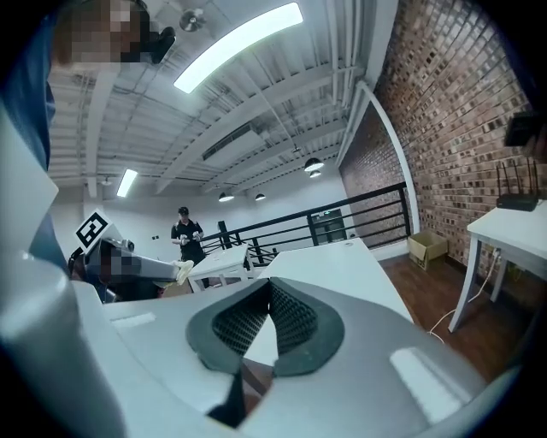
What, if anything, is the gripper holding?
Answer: Nothing
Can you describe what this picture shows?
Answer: A wide-angle view past a gripper's dark jaws shows a room with white tables, a black railing, a brick wall, an open cardboard box and people in the background.
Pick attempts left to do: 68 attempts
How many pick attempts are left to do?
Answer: 68 attempts
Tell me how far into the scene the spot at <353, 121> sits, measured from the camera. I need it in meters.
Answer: 2.2 m
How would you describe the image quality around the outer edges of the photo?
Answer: The edges are dark and strongly distorted, as with a fisheye lens.
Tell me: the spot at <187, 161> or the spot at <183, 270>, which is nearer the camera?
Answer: The spot at <183, 270>
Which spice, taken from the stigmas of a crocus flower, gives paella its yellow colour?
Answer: Saffron
